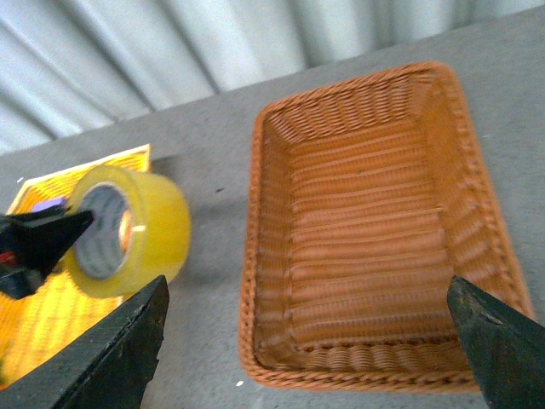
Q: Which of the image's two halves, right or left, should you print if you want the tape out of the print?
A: right
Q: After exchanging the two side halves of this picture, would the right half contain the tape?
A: yes
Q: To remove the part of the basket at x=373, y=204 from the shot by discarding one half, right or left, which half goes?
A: right
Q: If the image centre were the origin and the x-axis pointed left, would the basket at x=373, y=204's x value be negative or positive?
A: negative
